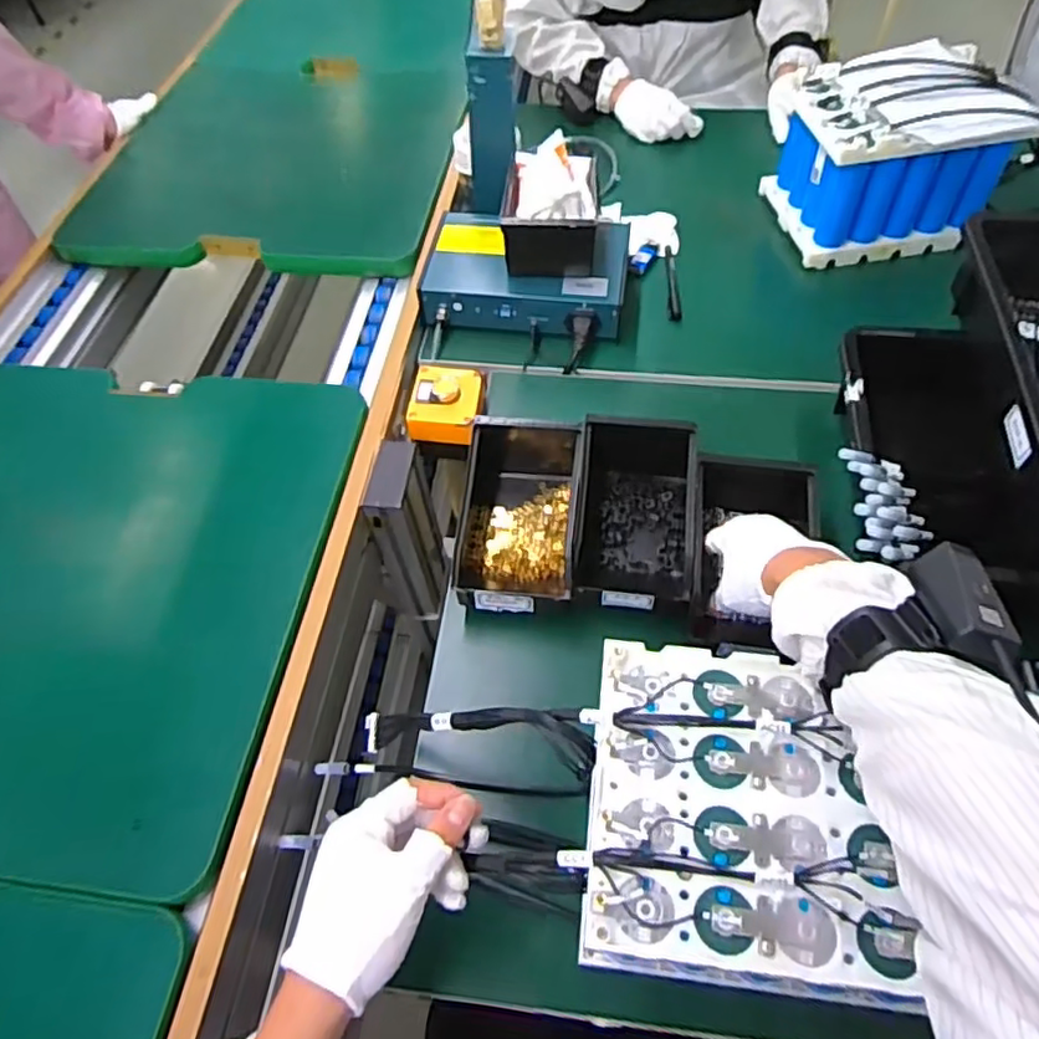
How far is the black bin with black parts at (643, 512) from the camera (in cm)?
66.1
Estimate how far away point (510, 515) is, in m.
0.642
